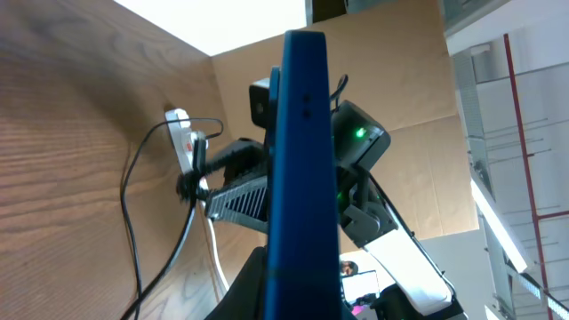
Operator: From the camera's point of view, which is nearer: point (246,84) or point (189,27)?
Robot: point (189,27)
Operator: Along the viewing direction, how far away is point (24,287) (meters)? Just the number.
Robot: 0.276
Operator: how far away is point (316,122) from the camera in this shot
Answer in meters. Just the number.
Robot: 0.074
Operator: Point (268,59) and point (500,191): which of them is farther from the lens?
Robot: point (500,191)
